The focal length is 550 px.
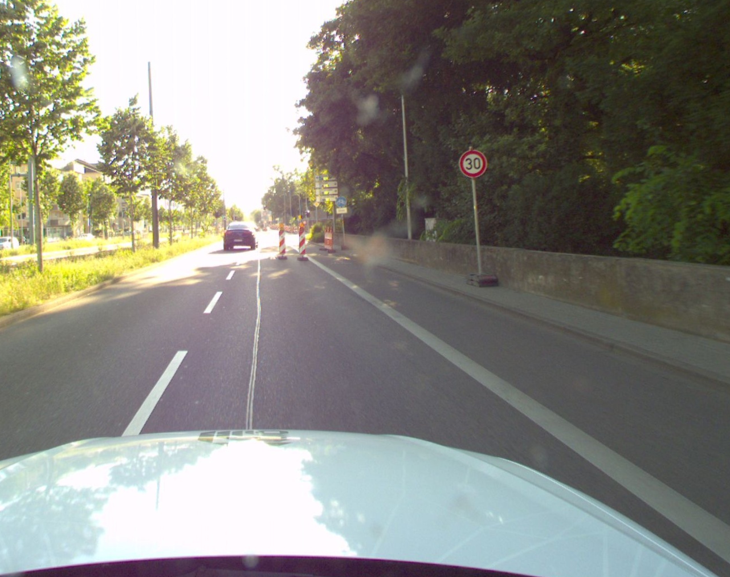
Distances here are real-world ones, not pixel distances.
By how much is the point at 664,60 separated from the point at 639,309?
334cm

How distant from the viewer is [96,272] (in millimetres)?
15132

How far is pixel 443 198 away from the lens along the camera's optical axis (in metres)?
16.4

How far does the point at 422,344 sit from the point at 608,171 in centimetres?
496

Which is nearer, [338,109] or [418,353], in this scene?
[418,353]

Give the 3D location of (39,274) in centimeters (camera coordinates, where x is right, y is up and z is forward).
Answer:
(-805, 25, 1236)

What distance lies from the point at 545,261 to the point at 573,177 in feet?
7.75

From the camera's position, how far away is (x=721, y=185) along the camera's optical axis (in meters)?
8.40

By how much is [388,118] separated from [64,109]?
15.3m

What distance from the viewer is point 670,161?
28.3 feet

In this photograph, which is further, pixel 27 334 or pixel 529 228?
pixel 529 228

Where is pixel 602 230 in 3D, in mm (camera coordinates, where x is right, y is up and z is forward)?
(4291, 1152, 11768)

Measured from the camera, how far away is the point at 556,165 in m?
14.1

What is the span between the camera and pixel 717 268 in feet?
23.6

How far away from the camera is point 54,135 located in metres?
11.8

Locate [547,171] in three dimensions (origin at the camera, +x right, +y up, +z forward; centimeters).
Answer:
(400, 271, 1381)

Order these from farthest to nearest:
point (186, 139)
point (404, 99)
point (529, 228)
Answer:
1. point (186, 139)
2. point (404, 99)
3. point (529, 228)

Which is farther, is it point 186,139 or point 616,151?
point 186,139

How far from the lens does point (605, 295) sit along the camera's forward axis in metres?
9.21

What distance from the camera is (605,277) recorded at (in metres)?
9.18

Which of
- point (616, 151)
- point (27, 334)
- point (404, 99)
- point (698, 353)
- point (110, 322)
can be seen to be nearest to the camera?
point (698, 353)

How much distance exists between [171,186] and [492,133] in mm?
21399

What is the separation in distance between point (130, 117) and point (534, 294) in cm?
1754
